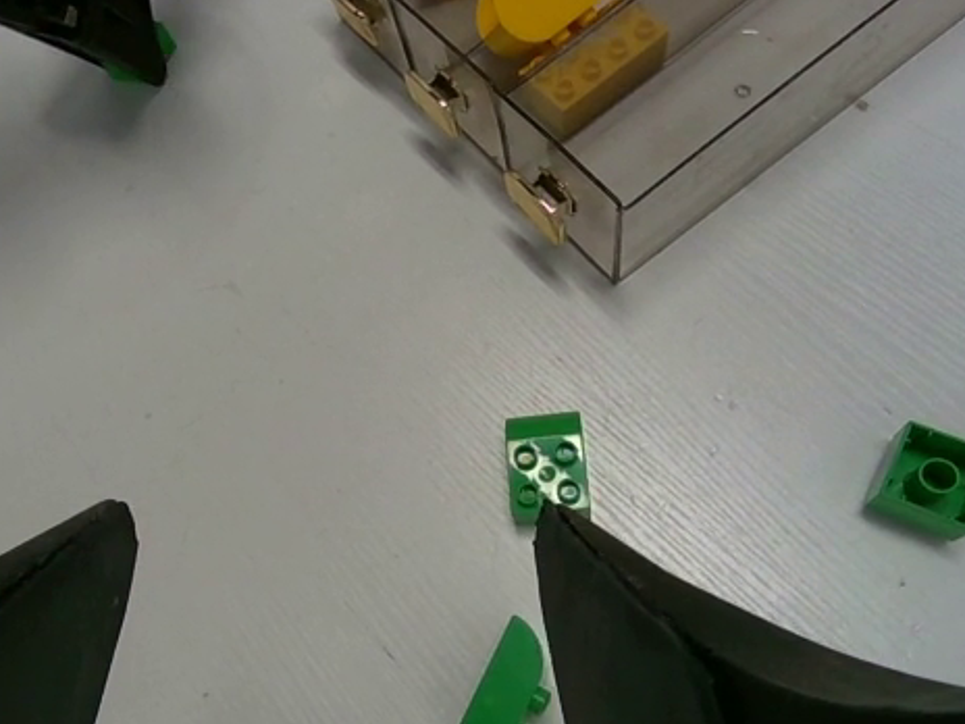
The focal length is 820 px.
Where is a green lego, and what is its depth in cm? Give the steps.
Location: (934, 481)
Opposite edges: (915, 528), (951, 437)
Span in pixels = sqrt((951 - 915)^2 + (528 - 437)^2) = 98 px
True span ≈ 3.6 cm
Distance from the camera = focal length * true span / span in pixels = 820 * 3.6 / 98 = 30.1 cm
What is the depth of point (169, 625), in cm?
37.4
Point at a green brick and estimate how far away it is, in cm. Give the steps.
Location: (545, 446)
Opposite edges: (507, 471), (586, 464)
Span in pixels = sqrt((586 - 507)^2 + (471 - 464)^2) = 79 px
True span ≈ 3.2 cm
Distance from the camera = focal length * true span / span in pixels = 820 * 3.2 / 79 = 33.2 cm
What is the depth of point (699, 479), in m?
0.33
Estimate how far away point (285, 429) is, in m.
0.39
